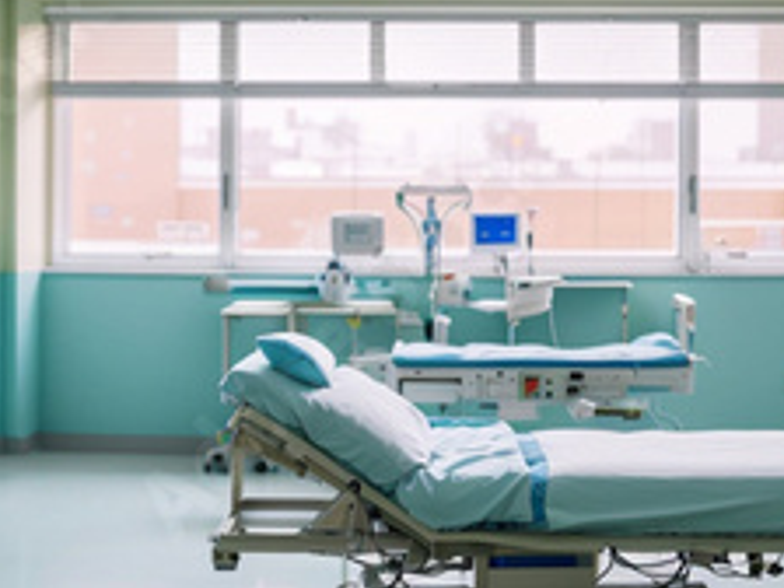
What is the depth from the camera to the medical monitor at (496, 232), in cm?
617.6
